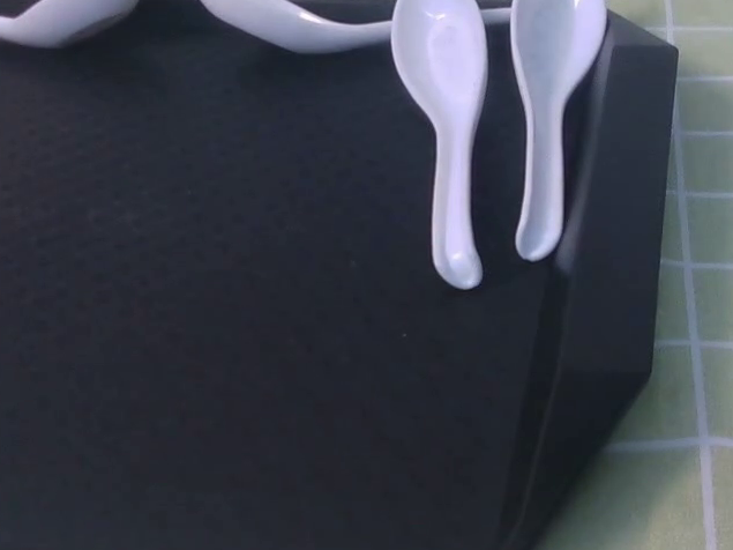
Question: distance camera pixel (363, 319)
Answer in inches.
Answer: 13.1in

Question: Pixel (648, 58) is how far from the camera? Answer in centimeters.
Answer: 38.0cm

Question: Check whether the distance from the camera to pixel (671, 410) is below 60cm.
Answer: yes

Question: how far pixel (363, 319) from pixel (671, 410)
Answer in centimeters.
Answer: 10.1cm

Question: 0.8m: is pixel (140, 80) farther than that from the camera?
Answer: no

